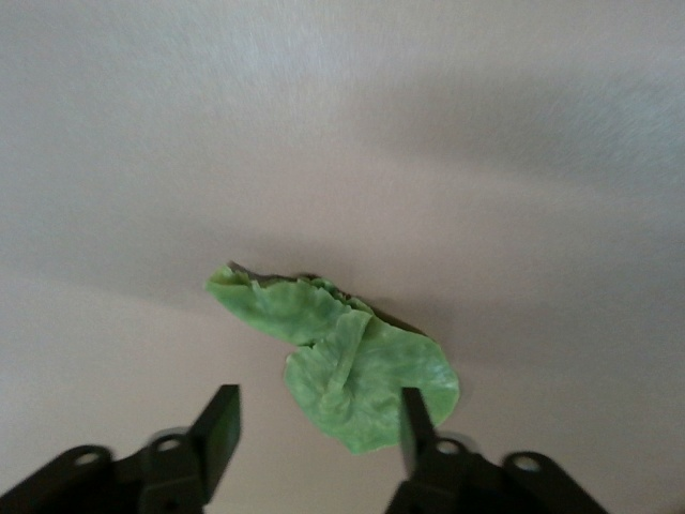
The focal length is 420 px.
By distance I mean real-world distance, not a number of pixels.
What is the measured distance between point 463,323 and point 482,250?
0.041 meters

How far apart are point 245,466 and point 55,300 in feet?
0.530

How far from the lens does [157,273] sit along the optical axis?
0.758 ft

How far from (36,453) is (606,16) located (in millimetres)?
435

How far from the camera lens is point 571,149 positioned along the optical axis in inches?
6.90

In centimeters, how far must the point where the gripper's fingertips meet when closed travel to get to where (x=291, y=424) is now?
10.6

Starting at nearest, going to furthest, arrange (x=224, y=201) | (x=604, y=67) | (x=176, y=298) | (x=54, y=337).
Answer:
(x=604, y=67), (x=224, y=201), (x=176, y=298), (x=54, y=337)

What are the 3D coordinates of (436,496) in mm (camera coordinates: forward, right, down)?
(87, 19, 49)

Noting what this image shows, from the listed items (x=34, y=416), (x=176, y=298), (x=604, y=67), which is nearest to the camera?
(x=604, y=67)

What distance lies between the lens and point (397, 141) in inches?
7.28

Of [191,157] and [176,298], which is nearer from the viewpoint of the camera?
[191,157]

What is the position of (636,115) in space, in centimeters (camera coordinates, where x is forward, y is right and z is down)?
(16.7, 11.8, -5.9)

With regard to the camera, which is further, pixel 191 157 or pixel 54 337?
pixel 54 337

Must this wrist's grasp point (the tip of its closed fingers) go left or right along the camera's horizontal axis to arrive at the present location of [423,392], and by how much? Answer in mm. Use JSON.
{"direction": "right", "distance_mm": 53}

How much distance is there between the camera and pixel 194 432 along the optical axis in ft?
0.397

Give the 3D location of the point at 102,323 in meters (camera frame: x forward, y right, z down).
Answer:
(0.251, -0.149, 0.038)

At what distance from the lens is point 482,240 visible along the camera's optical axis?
196mm

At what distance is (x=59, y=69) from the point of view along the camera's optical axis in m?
0.195

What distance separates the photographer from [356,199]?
19.8cm

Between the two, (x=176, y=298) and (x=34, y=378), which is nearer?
(x=176, y=298)

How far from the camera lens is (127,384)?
267mm

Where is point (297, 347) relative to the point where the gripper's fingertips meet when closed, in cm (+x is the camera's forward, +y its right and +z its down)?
(7.2, -1.7, -1.3)

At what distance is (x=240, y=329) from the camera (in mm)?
237

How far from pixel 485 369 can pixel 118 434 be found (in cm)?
25.1

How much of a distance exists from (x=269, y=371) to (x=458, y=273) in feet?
0.407

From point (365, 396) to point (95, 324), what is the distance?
6.67 inches

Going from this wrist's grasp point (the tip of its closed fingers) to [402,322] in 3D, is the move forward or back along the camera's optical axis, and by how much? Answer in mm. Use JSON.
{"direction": "forward", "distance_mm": 56}
